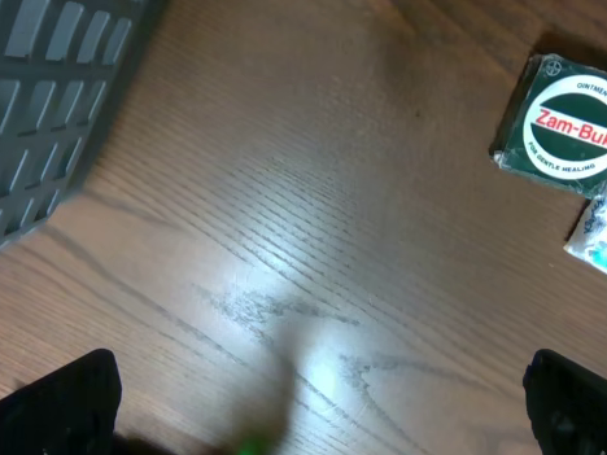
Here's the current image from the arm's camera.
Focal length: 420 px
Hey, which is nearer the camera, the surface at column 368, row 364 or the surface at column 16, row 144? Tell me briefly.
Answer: The nearer one is the surface at column 16, row 144.
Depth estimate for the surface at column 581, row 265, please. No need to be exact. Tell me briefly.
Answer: That's 26 cm.
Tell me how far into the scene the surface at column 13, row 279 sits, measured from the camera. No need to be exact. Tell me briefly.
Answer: The camera is 34 cm from the surface at column 13, row 279.
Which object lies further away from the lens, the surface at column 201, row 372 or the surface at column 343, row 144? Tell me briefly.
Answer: My answer is the surface at column 201, row 372.
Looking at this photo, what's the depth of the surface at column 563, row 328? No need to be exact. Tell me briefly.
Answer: Estimated at 28 cm.
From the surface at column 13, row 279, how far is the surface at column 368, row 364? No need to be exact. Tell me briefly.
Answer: That's roughly 29 cm.
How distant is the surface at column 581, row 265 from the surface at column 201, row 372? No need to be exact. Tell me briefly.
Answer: My estimate is 28 cm.
